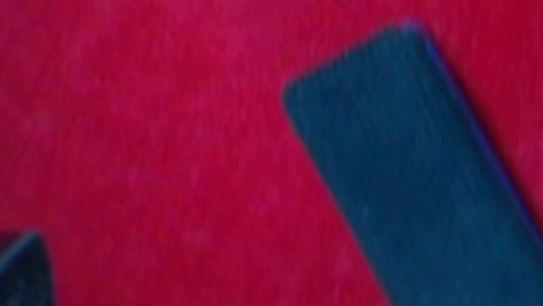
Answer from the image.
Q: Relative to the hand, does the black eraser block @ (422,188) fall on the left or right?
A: right
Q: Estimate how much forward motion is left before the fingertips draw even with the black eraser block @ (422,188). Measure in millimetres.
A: 175
